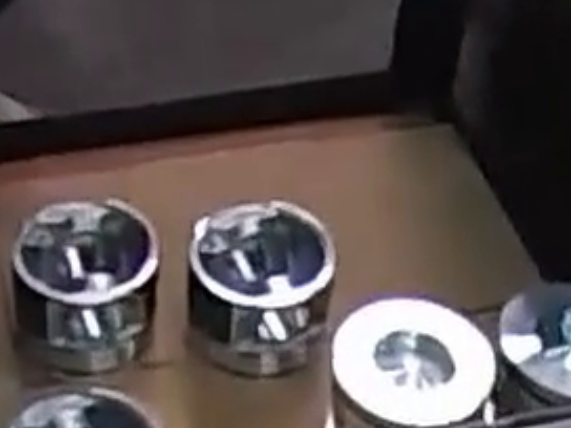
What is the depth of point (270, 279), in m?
1.13
